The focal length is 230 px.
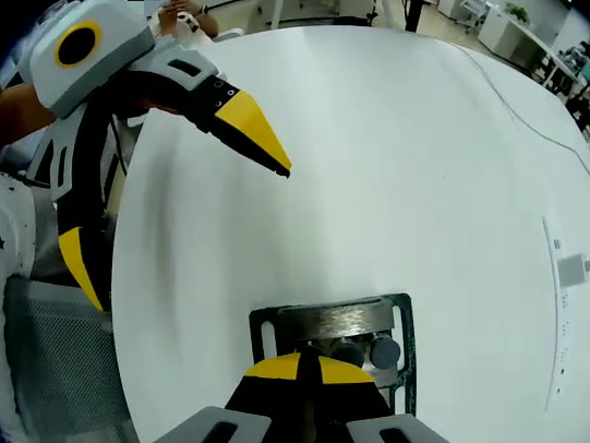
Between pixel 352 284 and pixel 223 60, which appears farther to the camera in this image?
pixel 223 60

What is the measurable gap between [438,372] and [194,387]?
227 mm

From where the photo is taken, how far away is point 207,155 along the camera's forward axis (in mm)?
242

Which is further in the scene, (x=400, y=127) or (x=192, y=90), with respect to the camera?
(x=400, y=127)

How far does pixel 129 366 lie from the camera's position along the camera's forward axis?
0.552 feet

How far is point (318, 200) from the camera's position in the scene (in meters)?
0.210

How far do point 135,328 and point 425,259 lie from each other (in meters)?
0.299

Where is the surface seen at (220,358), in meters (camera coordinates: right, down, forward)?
(-0.066, 0.117, 0.169)

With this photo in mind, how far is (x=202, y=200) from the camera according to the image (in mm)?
223

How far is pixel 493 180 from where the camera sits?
0.203 metres

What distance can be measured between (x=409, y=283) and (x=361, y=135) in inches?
6.23

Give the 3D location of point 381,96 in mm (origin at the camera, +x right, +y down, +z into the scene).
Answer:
(108, -164, 253)

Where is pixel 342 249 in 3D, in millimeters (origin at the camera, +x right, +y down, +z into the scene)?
(41, 23, 193)

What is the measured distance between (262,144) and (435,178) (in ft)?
0.638

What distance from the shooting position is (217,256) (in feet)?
0.658

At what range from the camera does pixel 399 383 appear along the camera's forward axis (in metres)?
0.145

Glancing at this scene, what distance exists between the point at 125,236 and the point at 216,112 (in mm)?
215

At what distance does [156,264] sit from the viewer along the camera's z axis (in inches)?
8.04

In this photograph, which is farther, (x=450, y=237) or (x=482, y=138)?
(x=482, y=138)

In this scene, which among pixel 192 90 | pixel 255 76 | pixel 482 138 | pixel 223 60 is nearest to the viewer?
pixel 192 90

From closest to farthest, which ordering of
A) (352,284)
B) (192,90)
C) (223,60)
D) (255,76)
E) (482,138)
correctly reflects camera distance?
(192,90), (352,284), (482,138), (255,76), (223,60)

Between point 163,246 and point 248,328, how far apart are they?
122 mm

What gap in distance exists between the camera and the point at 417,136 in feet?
0.748
